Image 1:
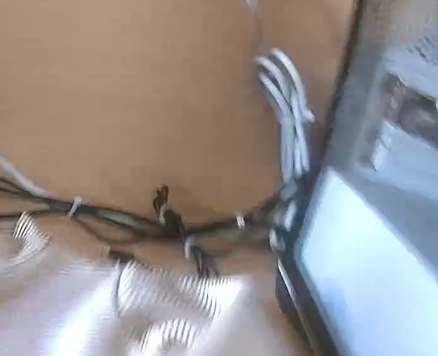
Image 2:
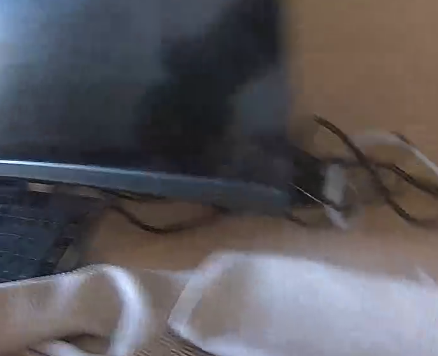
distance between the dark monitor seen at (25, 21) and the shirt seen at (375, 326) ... 13.1 inches
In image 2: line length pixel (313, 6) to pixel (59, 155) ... 11.4 inches
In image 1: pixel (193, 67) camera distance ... 16.7 inches
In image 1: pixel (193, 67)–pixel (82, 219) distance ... 6.8 inches
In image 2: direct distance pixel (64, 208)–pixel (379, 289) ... 10.9 inches
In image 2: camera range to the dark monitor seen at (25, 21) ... 13.5 inches
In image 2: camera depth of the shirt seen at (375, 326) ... 10.0 inches
